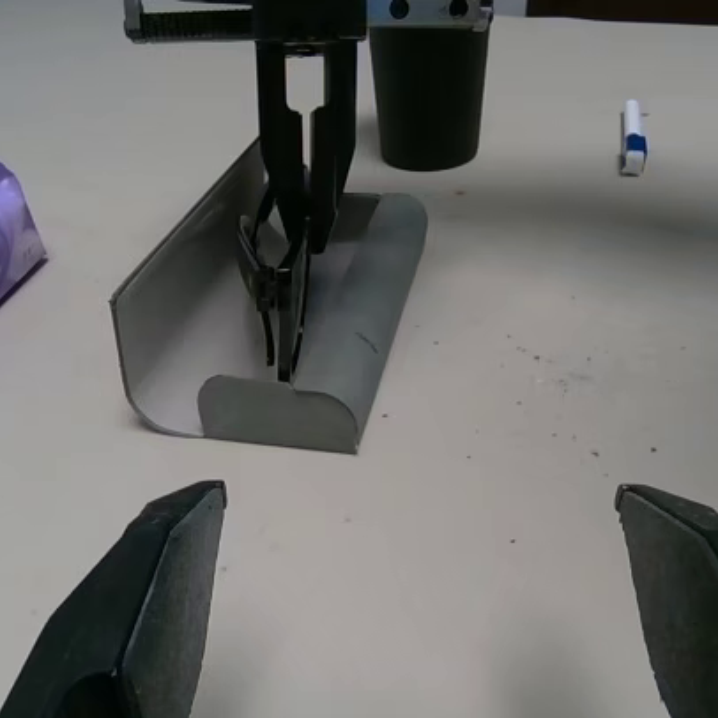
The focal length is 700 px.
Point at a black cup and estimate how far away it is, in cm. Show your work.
Position in the image: (428, 98)
Edge pixels: (377, 99), (481, 99)
Size in pixels = 481 - 377 = 104 px
Real size ≈ 5.8 cm
Depth = focal length · real size / size in pixels = 700 · 5.8 / 104 = 39.0 cm
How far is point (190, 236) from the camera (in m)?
0.260
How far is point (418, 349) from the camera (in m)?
0.270
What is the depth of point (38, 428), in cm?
25.2
